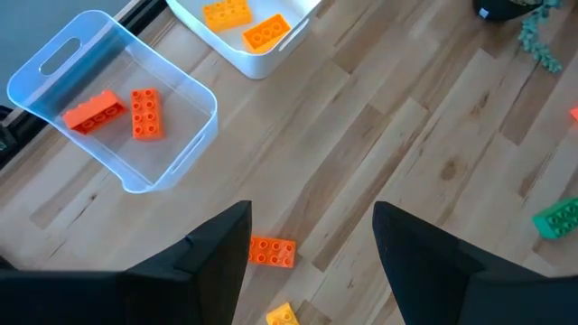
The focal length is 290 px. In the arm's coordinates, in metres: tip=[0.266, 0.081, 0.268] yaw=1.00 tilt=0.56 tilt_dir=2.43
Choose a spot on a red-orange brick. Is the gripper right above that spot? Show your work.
Red-orange brick: at (272, 251)
Where the gripper would land: (282, 224)
Offset right in the picture ≈ -0.014 m
Offset up in the picture ≈ -0.032 m
Picture right, in the arm's axes = (cos(yaw), sin(yaw)) = (cos(1.00), sin(1.00)) = (0.540, 0.841)
Picture up, in the arm's axes = (-sin(yaw), cos(yaw)) = (-0.841, 0.540)
Move = offset right · picture right + offset up · picture up = -0.014 · (0.540, 0.841) + (-0.032) · (-0.841, 0.540) = (0.019, -0.029) m
Target = tip + move = (0.266, 0.081) + (0.019, -0.029) = (0.285, 0.052) m
Length of the move = √(0.019² + (-0.029)²) = 0.035 m
Lined up (within 0.02 m)? 0.035 ≥ 0.02, so no
